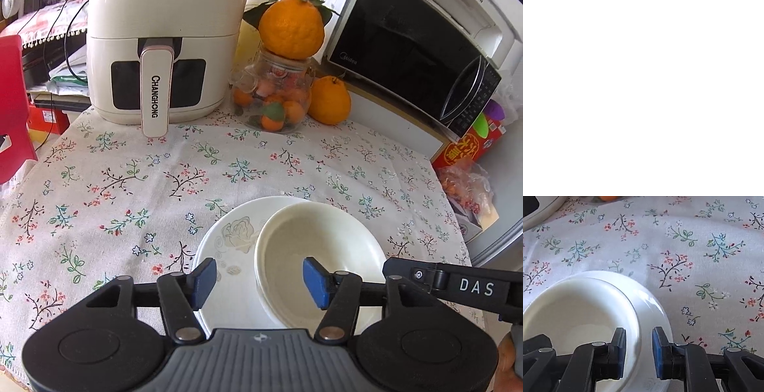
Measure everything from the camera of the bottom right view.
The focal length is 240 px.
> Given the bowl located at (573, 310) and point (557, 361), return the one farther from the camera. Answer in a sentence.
In terms of distance to the camera, between the bowl located at (573, 310) and point (557, 361) the larger belongs to the bowl located at (573, 310).
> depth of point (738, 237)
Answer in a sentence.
From the look of it, point (738, 237) is 29.0 cm from the camera.
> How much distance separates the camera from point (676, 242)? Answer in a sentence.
Seen from the camera, point (676, 242) lies at a depth of 31.0 cm.
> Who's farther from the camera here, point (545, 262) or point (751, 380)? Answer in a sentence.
Between point (545, 262) and point (751, 380), the more distant from the lens is point (545, 262).
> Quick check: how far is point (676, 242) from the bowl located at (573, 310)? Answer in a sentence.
In the real scene, point (676, 242) and the bowl located at (573, 310) are separated by 18.3 cm, point to point.
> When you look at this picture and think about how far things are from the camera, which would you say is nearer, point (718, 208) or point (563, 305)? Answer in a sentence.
Looking at point (718, 208) and point (563, 305), the camera sits closer to point (563, 305).
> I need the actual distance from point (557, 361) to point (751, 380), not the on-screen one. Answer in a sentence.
distance from point (557, 361) to point (751, 380) is roughly 6.9 cm
